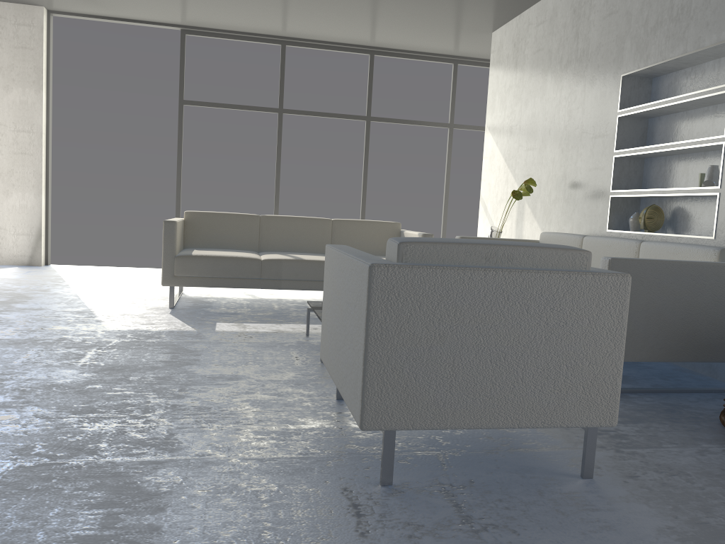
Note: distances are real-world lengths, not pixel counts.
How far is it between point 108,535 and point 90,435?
625 mm

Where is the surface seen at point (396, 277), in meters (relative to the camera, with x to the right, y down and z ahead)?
(0.09, 0.01, 1.60)

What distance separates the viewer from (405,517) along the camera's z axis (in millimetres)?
1506

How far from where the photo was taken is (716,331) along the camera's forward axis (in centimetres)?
274

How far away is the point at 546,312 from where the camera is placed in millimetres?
1695

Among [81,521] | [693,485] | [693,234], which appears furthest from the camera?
[693,234]

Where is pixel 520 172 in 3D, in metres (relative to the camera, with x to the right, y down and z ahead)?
(1.34, -0.84, 5.33)

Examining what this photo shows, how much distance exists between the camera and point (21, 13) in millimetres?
5976

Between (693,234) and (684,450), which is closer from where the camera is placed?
(684,450)

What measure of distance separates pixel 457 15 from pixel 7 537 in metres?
5.36

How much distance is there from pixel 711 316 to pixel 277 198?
4843 millimetres

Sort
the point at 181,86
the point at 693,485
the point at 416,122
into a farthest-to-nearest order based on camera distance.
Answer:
the point at 416,122
the point at 181,86
the point at 693,485

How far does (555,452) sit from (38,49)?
242 inches

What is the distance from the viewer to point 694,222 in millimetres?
3586

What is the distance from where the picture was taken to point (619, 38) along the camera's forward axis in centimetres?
400

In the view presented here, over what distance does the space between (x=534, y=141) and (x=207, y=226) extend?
2.69 meters

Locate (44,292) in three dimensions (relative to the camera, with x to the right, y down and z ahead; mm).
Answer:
(-2328, 153, 4593)

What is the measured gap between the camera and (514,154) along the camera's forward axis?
5.45m

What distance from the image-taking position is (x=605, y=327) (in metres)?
1.74

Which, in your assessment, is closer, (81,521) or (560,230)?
(81,521)

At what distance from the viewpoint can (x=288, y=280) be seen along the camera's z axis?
172 inches

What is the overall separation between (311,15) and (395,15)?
79 centimetres

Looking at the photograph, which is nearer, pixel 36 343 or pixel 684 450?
pixel 684 450
